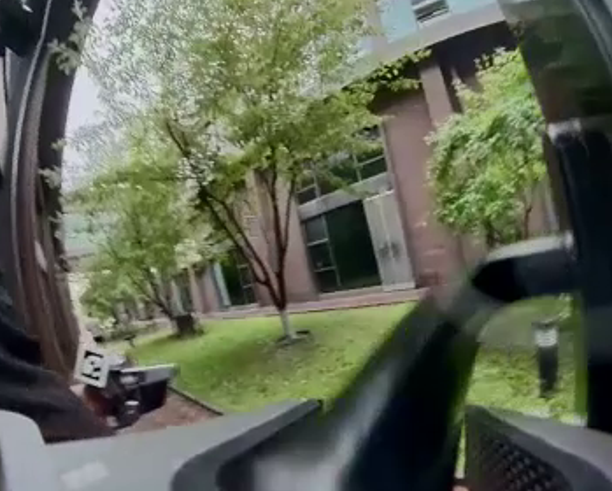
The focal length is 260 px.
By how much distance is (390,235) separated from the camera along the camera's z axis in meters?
6.644

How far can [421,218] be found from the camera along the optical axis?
19.621 feet

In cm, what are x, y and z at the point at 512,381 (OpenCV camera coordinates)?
(144.0, 98.5, 135.5)

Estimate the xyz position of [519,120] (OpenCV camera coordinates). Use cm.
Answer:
(141.2, -95.5, 139.2)

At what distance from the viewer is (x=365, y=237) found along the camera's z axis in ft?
23.670

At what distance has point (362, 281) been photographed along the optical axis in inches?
292.32

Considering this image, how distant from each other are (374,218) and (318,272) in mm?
2695

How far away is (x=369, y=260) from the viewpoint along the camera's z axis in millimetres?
7179

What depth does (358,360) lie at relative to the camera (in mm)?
2813

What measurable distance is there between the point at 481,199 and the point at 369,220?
5.219 meters

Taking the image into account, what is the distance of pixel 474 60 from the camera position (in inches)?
186.57

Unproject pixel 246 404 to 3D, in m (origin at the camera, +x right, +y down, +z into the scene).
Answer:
(-0.707, 1.620, 2.586)

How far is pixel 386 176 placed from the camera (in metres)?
6.580

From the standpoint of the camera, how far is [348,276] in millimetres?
7752
